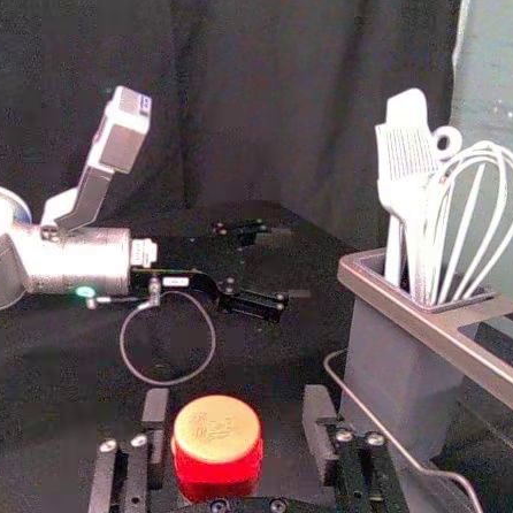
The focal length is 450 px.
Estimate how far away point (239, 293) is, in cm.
36.7
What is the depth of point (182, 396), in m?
0.399
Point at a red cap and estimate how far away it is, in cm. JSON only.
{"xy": [215, 443], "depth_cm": 14.3}
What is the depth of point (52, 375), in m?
0.421
